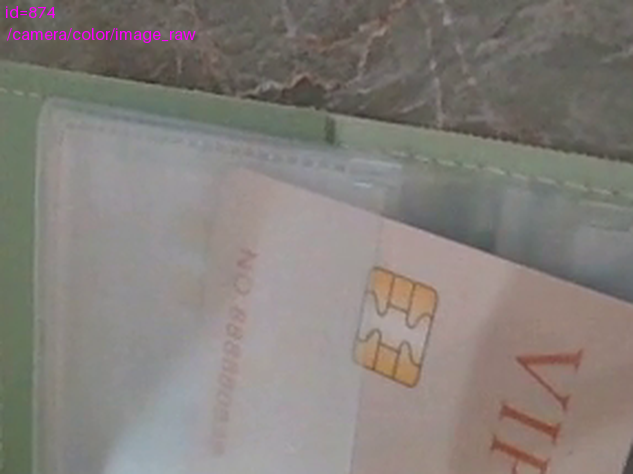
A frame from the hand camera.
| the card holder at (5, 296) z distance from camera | 0.14 m |
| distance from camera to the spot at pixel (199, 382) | 0.12 m |
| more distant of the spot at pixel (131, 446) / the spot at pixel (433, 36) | The spot at pixel (131, 446) |
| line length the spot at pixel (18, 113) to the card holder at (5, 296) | 0.03 m |
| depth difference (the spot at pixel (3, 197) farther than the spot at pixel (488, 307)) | 0.06 m |
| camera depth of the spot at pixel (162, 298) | 0.12 m |
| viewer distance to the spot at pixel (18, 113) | 0.14 m |
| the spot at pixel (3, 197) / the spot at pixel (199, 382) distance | 0.05 m |
